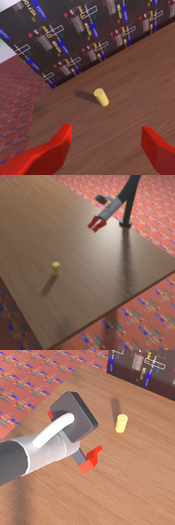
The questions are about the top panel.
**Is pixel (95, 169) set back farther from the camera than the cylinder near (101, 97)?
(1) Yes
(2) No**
2

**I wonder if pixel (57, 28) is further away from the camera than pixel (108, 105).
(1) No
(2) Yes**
2

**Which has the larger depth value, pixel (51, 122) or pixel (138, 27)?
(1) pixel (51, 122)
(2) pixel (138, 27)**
2

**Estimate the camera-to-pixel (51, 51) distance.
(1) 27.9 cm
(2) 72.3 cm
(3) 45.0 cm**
2

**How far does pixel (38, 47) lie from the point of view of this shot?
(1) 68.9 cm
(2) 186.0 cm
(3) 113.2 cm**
1

